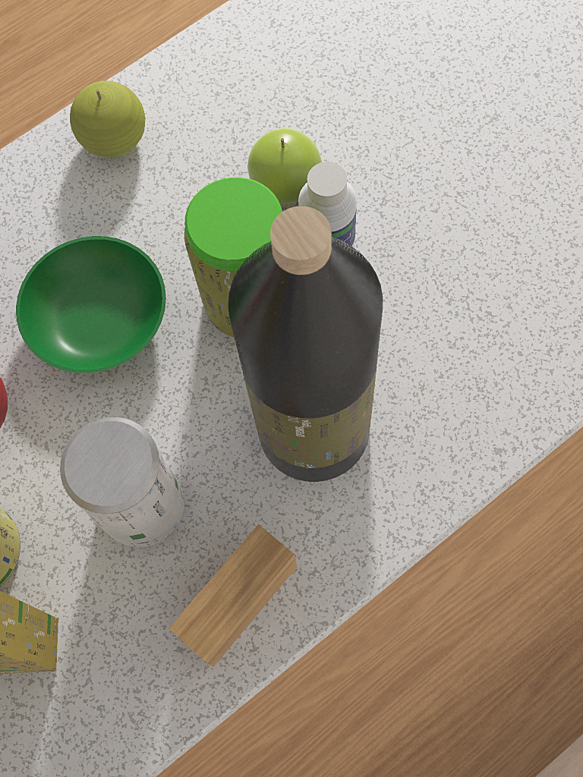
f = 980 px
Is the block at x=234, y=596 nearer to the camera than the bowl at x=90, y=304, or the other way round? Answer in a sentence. Measured from the camera, the closer of the bowl at x=90, y=304 and the block at x=234, y=596 is the block.
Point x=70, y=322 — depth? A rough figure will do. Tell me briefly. The z-distance from the camera to point x=70, y=322 is 81 centimeters.
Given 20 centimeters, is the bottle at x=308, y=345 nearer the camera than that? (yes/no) No.
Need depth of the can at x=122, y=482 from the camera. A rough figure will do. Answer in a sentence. Measured from the camera, the can at x=122, y=482 is 64 centimeters away.
